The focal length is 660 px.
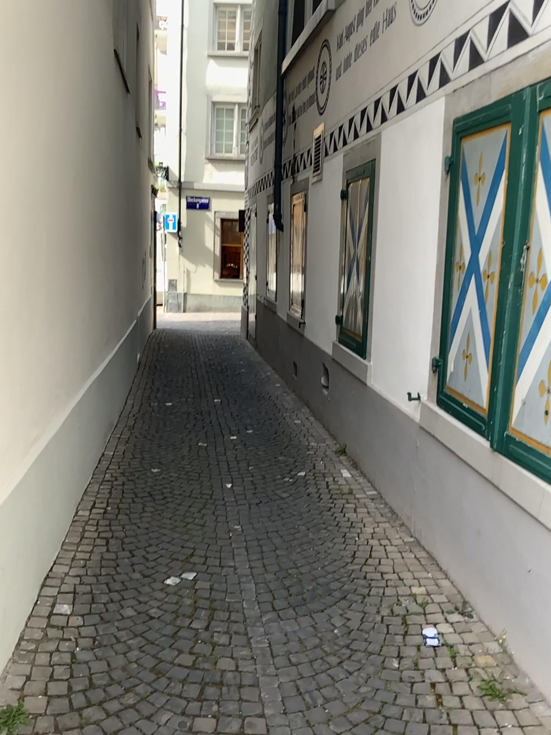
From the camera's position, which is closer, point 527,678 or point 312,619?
point 527,678

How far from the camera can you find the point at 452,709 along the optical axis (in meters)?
2.50

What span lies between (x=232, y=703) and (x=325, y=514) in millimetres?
2016

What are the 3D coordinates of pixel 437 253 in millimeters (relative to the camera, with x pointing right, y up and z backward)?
(886, 624, -3611)

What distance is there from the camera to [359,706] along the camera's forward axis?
2.54 meters

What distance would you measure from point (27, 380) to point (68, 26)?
2093 millimetres

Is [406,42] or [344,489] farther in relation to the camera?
[344,489]

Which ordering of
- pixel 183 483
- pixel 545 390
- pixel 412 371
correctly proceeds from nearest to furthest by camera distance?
pixel 545 390 → pixel 412 371 → pixel 183 483

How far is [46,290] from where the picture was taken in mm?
3323

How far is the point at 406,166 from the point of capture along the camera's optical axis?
13.5 feet

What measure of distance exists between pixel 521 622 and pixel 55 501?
2.40 meters

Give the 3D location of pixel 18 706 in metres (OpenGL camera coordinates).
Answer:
(-0.93, -1.23, -2.40)

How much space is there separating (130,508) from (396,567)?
1834mm

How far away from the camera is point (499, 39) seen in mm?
2875

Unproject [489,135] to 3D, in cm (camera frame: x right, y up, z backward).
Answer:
(97, 105, -298)

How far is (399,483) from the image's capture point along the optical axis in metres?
4.34

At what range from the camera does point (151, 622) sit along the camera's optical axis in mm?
3059

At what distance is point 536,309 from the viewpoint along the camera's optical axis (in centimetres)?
263

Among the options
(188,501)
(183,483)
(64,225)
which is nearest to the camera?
(64,225)

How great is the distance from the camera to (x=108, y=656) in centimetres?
276

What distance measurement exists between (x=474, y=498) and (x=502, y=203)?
53.8 inches

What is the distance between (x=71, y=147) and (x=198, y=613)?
268 centimetres

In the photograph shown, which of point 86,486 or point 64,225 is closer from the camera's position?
point 64,225
